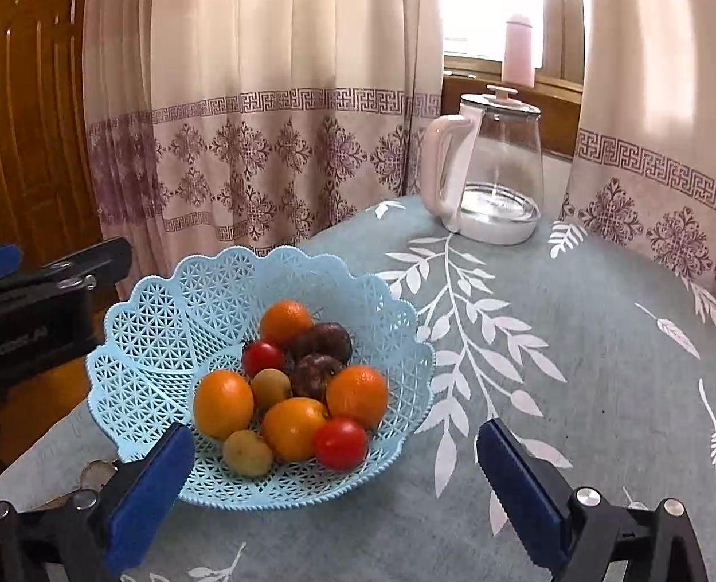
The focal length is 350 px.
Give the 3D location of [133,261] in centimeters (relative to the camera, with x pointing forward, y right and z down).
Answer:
(131.2, -96.8, -14.8)

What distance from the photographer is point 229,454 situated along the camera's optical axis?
0.529ft

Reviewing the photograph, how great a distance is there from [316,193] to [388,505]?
0.726 meters

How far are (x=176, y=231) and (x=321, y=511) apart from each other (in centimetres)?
122.1

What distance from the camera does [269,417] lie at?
0.609 feet

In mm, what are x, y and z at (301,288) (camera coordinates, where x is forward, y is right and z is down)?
(292, -47, -3)

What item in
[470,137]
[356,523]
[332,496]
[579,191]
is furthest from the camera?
[579,191]

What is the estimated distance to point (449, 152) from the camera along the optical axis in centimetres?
41.4

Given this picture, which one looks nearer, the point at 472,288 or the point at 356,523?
the point at 356,523

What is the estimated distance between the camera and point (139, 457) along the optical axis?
0.137m

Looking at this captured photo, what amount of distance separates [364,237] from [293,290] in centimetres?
15.7

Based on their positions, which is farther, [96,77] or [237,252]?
[96,77]

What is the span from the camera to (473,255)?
0.413m

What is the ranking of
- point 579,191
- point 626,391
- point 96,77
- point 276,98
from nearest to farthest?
1. point 626,391
2. point 579,191
3. point 276,98
4. point 96,77

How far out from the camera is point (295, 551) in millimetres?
146

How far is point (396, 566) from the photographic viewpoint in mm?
141

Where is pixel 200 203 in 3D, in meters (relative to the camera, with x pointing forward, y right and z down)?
(1.144, -0.554, -0.323)

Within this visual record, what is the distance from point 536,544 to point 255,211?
2.894ft

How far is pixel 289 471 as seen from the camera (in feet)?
0.589

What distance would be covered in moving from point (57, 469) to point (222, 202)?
95.6cm

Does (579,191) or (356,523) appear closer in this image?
(356,523)

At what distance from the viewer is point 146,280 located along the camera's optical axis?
23.0 centimetres

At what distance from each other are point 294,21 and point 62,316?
2.535 feet
